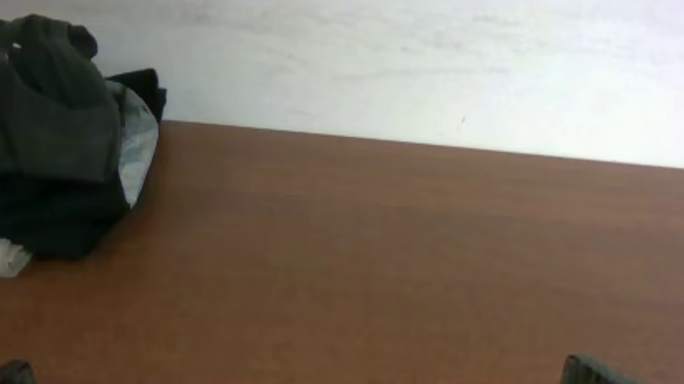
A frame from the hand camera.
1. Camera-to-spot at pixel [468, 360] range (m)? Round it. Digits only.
0.34
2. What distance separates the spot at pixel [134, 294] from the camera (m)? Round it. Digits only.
0.36
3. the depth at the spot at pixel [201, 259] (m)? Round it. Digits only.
0.40
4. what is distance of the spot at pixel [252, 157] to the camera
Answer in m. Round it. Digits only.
0.56
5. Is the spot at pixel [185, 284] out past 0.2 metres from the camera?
Yes
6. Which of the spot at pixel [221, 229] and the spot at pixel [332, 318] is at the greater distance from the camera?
spot at pixel [221, 229]
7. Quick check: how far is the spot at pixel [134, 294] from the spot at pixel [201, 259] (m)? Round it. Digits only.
0.06
